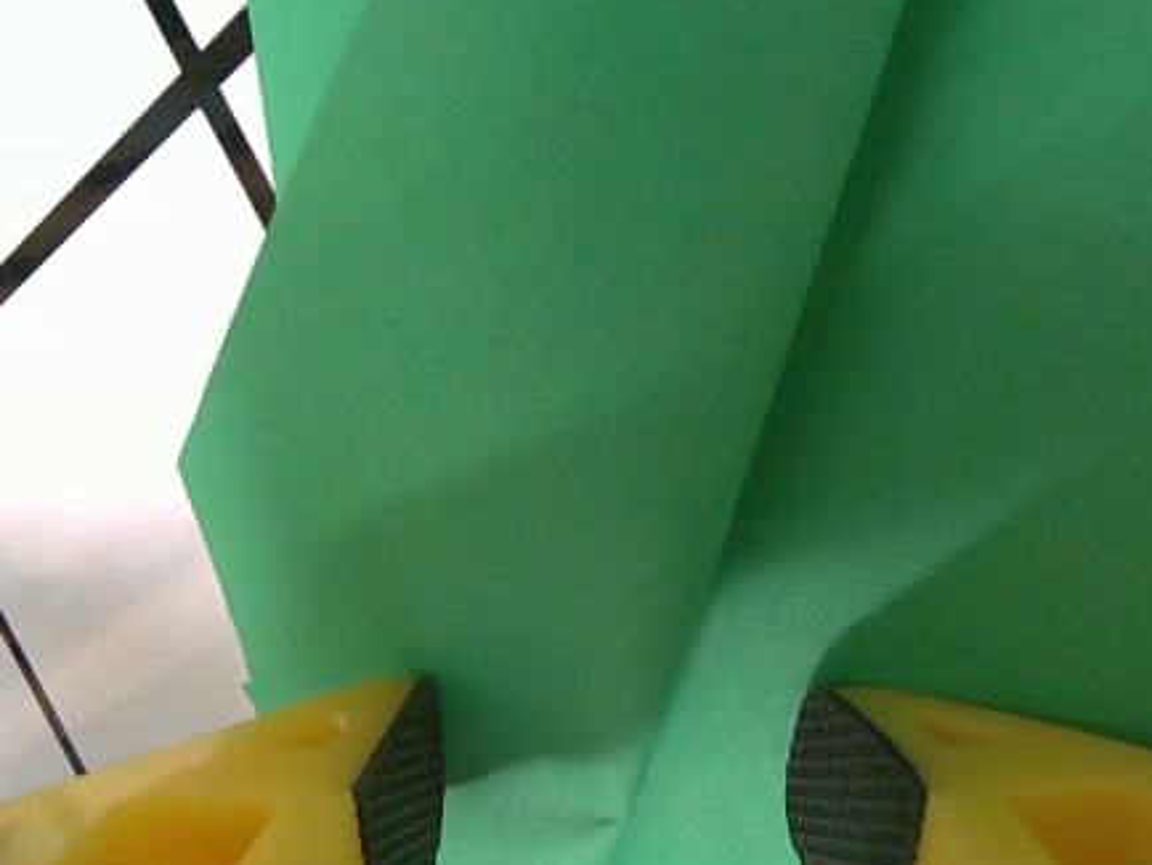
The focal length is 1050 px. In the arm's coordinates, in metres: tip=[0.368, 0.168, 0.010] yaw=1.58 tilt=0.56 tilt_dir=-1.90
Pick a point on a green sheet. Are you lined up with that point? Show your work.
Green sheet: pixel (630, 420)
Going straight down, the gripper lands at: (646, 717)
Gap right in the picture ≈ 0.000 m
Gap up in the picture ≈ 0.029 m
Picture right, in the arm's axes = (cos(yaw), sin(yaw)) = (cos(1.58), sin(1.58)) = (-0.009, 1.000)
Picture up, in the arm's axes = (-sin(yaw), cos(yaw)) = (-1.000, -0.009)
Move = gap right · picture right + gap up · picture up = 0.000 · (-0.009, 1.000) + 0.029 · (-1.000, -0.009) = (-0.029, 0.000) m
New position = tip + move = (0.368, 0.168) + (-0.029, 0.000) = (0.339, 0.168) m
Length of the move = √((-0.029)² + 0.000²) = 0.029 m
Lined up (within 0.02 m)? 0.029 ≥ 0.02, so no
